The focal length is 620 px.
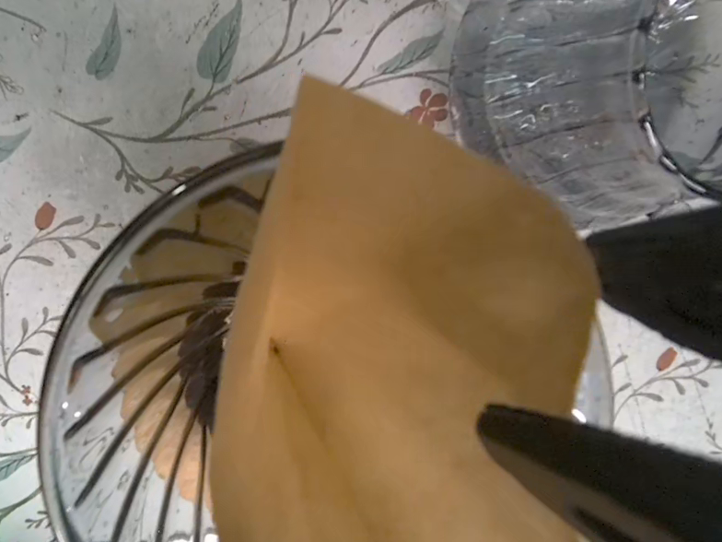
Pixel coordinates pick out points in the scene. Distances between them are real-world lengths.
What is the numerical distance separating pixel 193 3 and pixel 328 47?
5.6 centimetres

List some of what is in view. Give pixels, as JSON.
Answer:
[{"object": "clear ribbed glass dripper", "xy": [141, 423]}, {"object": "tan paper coffee filter", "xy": [401, 423]}]

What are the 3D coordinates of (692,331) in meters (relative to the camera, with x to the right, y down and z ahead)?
(0.052, 0.010, 0.118)

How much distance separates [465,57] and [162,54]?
11.6 cm

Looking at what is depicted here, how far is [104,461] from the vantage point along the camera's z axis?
11.9cm

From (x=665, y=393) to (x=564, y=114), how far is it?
0.164 meters

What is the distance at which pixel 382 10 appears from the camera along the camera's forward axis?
26.1 cm

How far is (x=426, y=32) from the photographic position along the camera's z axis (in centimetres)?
26.7

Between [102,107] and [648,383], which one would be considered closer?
[102,107]

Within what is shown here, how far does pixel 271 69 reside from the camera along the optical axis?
25.3 centimetres

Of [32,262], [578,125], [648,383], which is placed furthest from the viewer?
[648,383]

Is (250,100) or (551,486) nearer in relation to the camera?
(551,486)

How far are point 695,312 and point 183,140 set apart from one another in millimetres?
190

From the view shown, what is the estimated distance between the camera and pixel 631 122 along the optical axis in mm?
196

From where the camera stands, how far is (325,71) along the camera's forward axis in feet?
0.850

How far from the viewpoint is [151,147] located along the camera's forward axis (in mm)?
245

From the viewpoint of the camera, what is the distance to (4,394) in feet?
0.807

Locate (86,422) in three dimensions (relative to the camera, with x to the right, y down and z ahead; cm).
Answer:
(-5.4, 2.8, 11.2)
